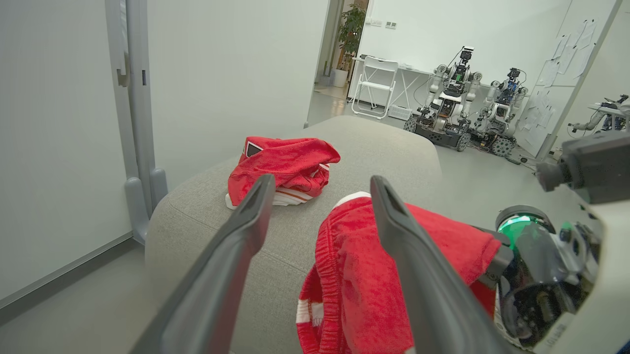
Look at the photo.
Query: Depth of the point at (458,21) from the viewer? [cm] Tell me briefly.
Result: 256.1 centimetres from the camera.
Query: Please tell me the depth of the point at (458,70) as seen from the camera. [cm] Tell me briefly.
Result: I'd say 189.5 centimetres.
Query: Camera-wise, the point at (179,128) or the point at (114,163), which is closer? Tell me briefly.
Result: The point at (114,163) is nearer.
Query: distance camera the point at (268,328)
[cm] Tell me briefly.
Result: I'd say 31.7 centimetres.
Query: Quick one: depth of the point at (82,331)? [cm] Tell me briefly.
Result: The camera is 43.7 centimetres from the point at (82,331).
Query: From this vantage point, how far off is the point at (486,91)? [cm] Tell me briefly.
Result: It's 246.9 centimetres away.
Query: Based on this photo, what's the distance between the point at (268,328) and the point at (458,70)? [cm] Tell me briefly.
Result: approx 222.6 centimetres
